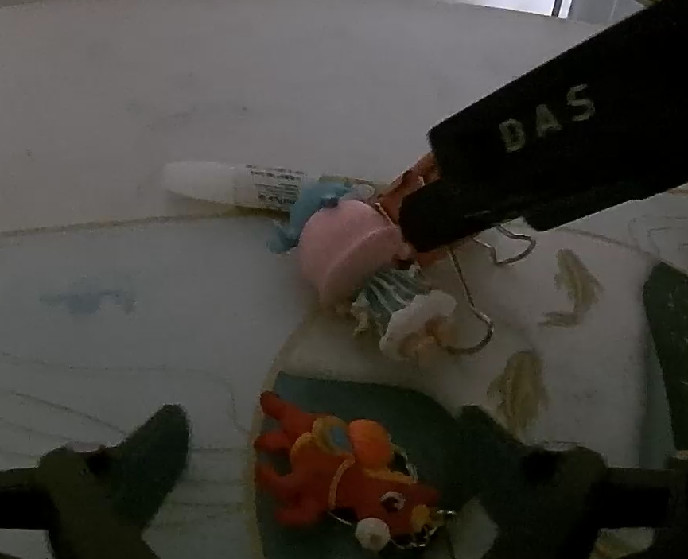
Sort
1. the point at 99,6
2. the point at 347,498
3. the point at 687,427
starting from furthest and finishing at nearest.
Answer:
the point at 99,6, the point at 687,427, the point at 347,498

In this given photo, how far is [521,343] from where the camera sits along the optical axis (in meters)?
0.207

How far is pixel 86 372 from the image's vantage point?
0.566 feet

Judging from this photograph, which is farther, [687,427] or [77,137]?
[77,137]

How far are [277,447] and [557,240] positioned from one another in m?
0.164

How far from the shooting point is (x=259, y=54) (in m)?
0.350

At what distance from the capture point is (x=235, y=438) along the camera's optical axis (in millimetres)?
166

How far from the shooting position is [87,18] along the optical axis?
376 mm

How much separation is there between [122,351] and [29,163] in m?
0.125

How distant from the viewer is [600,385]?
0.198 metres

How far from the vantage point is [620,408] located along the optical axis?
19.1 cm

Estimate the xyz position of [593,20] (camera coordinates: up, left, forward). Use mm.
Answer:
(1261, -1232, 2546)

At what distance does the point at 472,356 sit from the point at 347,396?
47mm

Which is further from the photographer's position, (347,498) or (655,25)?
(347,498)

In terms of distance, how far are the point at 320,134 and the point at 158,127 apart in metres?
0.081

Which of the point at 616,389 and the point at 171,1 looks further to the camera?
the point at 171,1

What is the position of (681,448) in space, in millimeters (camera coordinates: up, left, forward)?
(-59, -119, 180)

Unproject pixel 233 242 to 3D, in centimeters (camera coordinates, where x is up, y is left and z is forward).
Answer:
(1.4, 4.2, 22.5)

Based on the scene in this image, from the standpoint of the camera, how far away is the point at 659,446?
0.591 ft

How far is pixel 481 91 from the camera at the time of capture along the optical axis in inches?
14.04

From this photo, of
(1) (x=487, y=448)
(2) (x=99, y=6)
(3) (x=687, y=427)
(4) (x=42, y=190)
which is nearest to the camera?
(1) (x=487, y=448)

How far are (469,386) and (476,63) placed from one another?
0.901 ft
